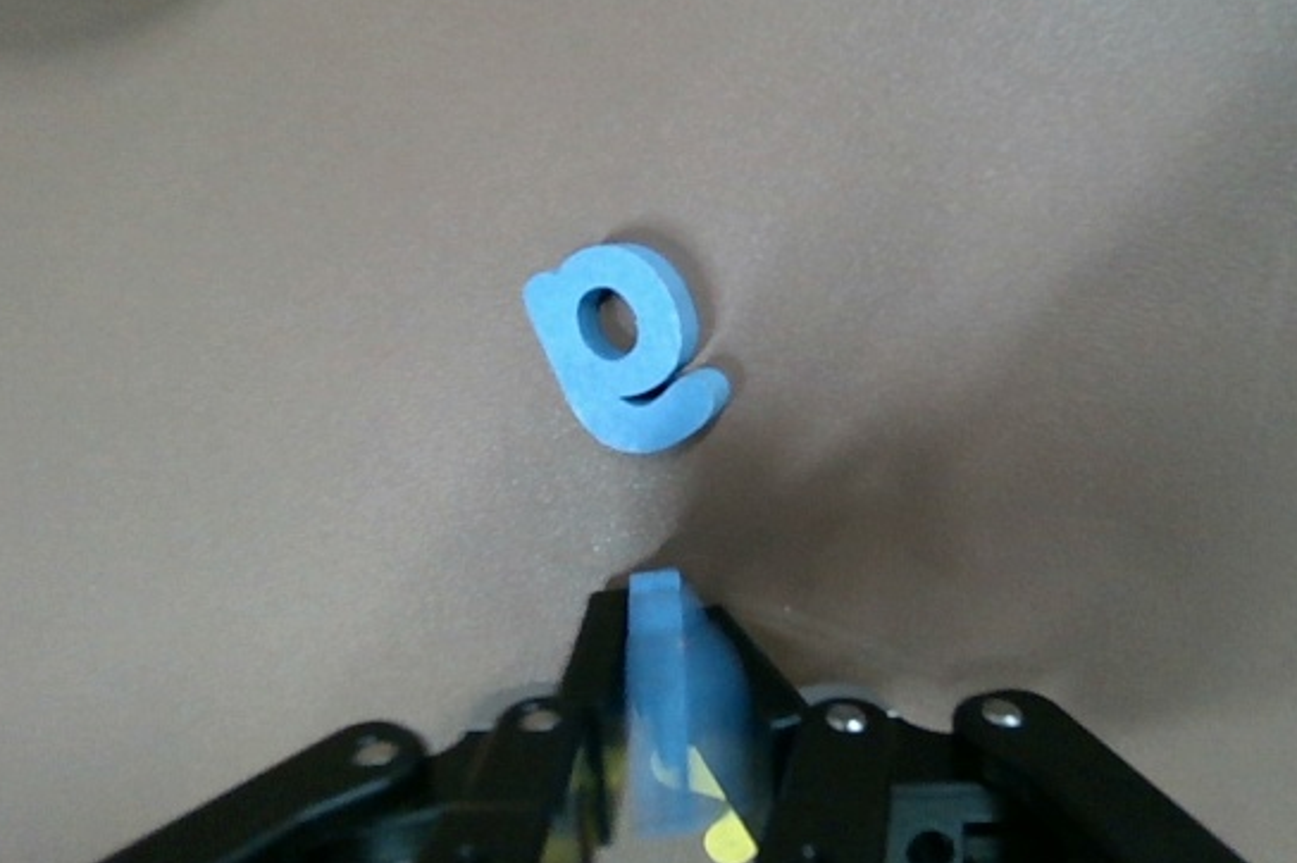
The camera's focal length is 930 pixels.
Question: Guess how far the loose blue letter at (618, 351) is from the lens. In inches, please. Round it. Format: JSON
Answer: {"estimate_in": 6}

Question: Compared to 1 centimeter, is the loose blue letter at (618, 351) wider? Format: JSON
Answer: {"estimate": true}

